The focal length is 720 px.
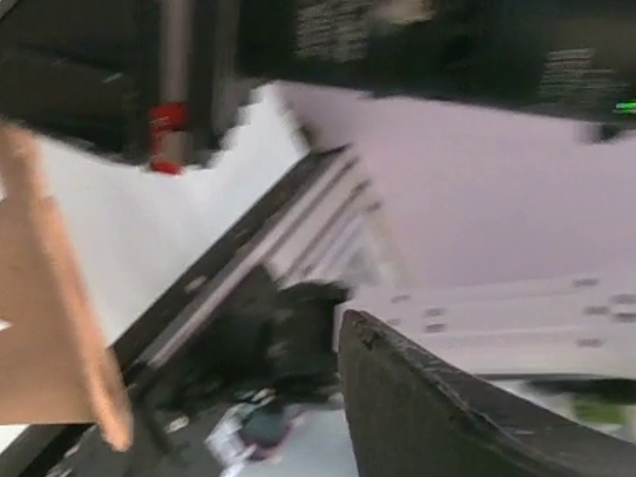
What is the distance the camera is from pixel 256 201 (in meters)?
0.694

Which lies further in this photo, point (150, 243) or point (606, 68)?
point (150, 243)

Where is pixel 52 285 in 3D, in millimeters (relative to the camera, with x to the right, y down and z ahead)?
(-80, 14, 204)

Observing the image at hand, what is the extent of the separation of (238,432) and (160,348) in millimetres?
110

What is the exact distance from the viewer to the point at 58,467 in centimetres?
46.8

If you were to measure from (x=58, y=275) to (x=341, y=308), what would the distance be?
1.075 ft

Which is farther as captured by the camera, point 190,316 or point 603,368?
point 190,316

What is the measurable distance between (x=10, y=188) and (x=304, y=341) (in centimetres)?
33.3

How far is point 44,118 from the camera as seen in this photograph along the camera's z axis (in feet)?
0.669

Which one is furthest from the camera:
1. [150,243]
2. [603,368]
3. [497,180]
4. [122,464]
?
[497,180]

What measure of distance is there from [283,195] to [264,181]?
0.031 metres

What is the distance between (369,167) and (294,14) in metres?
0.670

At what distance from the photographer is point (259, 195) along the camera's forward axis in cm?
69.8

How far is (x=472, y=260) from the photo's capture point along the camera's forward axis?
848 mm

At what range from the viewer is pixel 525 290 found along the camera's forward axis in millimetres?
460

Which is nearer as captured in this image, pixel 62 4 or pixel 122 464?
pixel 62 4

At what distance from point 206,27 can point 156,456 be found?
1.438 ft

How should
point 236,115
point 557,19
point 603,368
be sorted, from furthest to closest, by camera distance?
1. point 603,368
2. point 236,115
3. point 557,19

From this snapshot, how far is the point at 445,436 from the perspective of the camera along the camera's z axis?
0.096m

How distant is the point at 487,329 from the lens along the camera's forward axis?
459mm

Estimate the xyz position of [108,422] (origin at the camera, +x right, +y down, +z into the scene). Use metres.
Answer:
(-0.062, 0.055, 0.206)

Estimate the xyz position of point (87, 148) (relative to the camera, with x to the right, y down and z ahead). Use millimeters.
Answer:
(-68, -26, 201)

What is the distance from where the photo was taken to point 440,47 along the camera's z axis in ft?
0.566
